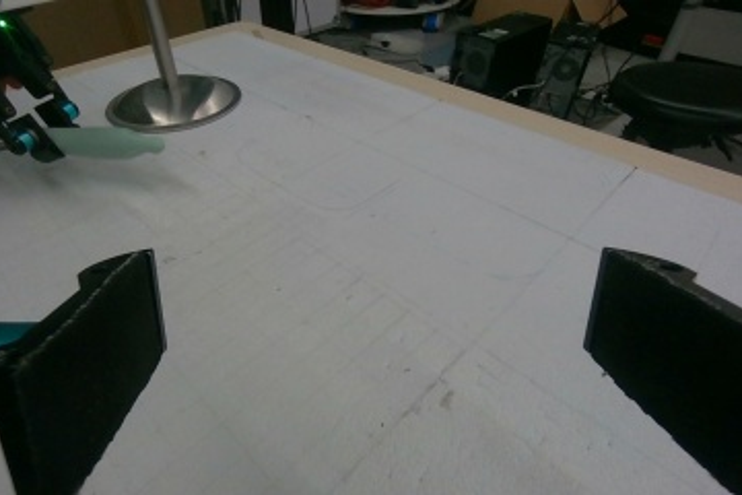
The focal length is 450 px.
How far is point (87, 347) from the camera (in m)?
0.067
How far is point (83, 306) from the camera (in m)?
0.069
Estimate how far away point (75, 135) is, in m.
0.357
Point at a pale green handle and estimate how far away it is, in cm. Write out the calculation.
Position in the image: (118, 143)
Endpoints: (56, 143), (163, 143)
Span in pixels = 163 - 56 = 107 px
Real span ≈ 8.6 cm
Distance = focal length * real span / span in pixels = 450 * 8.6 / 107 = 36.2 cm
